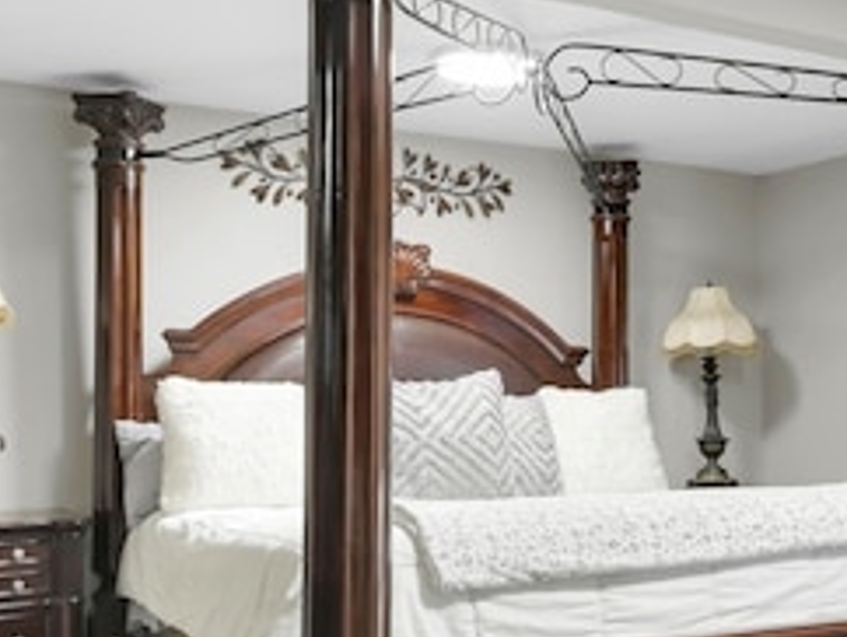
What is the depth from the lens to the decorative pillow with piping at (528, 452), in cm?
436.5
